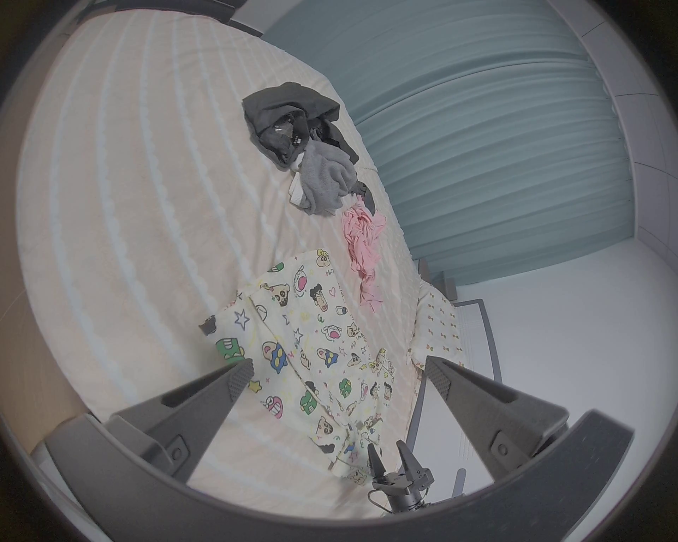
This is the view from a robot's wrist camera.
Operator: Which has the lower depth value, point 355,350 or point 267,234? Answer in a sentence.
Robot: Out of point 355,350 and point 267,234, closest to the camera is point 267,234.
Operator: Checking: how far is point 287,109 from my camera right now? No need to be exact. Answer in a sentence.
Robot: The depth of point 287,109 is 313 millimetres.
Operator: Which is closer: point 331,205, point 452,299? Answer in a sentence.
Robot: Between point 331,205 and point 452,299, the one closer to the camera is point 331,205.
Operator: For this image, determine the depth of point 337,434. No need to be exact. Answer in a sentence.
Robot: In this image, the depth of point 337,434 is roughly 312 millimetres.
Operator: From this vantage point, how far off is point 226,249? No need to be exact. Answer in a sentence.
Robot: The camera sees point 226,249 at a depth of 255 millimetres.
